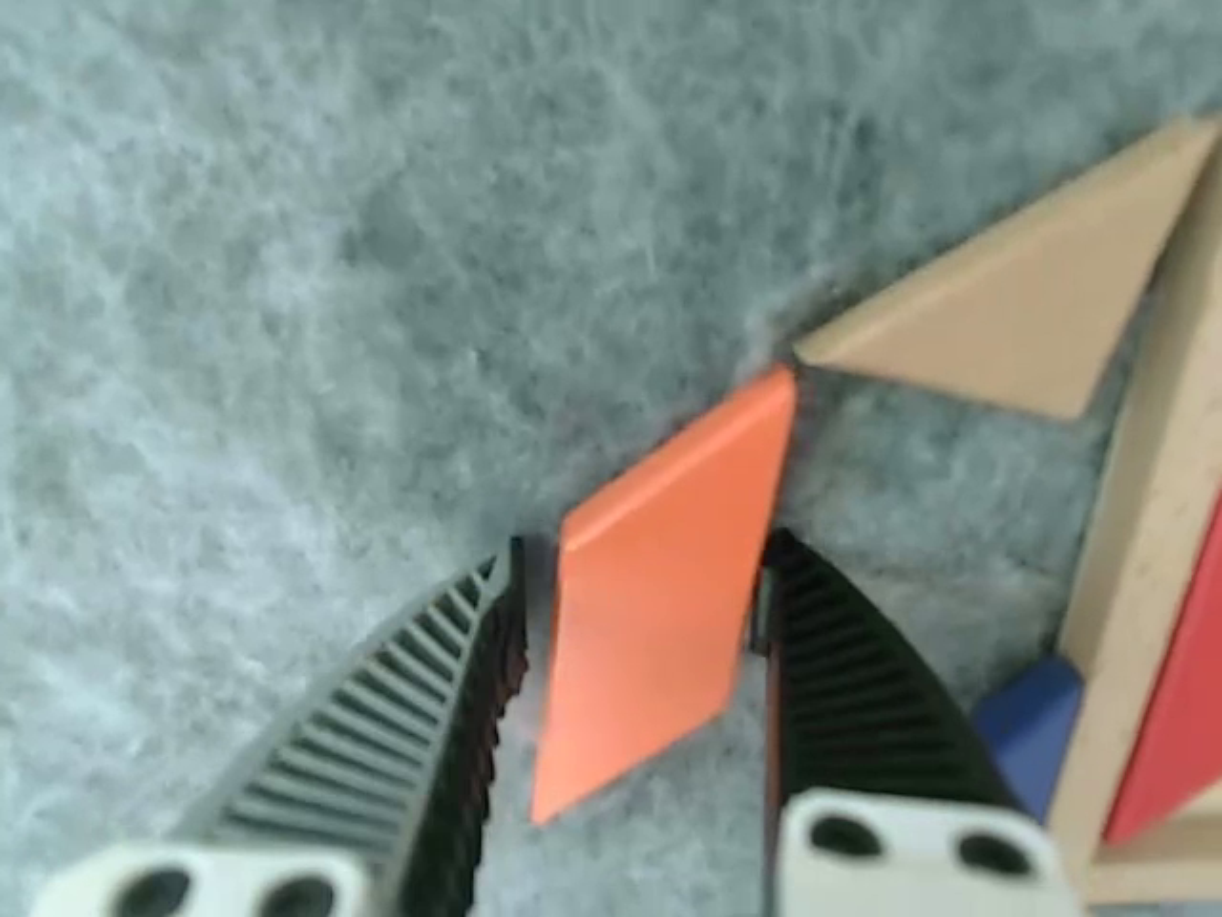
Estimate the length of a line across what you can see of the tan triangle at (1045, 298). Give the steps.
Physical size ≈ 2.1 cm
Edge pixels: (1001, 222), (1095, 384)
Size in the image = √((1095 - 1001)² + (384 - 222)²) = 187 px
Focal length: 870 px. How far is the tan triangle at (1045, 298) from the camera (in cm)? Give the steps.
Depth = focal length · physical size / size in the image = 870 · 2.1 / 187 = 9.8 cm
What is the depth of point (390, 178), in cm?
9.0
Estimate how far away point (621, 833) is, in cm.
13.5
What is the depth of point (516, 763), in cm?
12.7
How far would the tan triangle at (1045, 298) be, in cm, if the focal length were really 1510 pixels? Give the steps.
Depth = focal length · physical size / size in the image = 1510 · 2.1 / 187 = 17.0 cm
